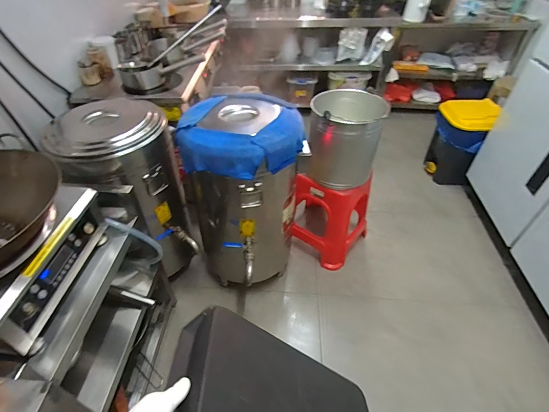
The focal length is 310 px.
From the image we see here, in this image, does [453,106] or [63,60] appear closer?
[63,60]

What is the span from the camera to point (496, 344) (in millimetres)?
1485

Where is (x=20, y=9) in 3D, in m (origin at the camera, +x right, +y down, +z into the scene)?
(-0.916, -0.704, 1.057)

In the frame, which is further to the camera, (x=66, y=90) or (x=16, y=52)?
(x=66, y=90)

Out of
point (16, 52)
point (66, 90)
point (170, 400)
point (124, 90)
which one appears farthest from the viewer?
point (124, 90)

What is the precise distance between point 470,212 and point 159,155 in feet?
6.51

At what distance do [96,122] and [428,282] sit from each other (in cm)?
174.7

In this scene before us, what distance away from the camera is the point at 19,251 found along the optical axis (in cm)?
66.5

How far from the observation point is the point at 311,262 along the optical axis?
5.751 ft

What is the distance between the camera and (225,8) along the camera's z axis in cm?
243.6

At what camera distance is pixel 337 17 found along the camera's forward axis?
242.5 centimetres

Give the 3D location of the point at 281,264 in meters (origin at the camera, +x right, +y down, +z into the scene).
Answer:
(0.030, 0.301, 1.605)

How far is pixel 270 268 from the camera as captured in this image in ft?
5.02

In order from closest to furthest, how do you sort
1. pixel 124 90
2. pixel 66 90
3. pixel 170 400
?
pixel 170 400 < pixel 66 90 < pixel 124 90

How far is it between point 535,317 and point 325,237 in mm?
1100

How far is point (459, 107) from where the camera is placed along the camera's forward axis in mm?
2046

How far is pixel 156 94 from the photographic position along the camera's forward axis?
4.652 feet

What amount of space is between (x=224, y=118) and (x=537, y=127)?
1.46 m

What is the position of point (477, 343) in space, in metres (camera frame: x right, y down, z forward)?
(0.924, 0.628, 1.497)

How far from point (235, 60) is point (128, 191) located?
177.4cm

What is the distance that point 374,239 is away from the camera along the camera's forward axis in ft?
6.08

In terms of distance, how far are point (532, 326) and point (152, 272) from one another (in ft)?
5.87

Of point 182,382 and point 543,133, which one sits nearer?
point 182,382
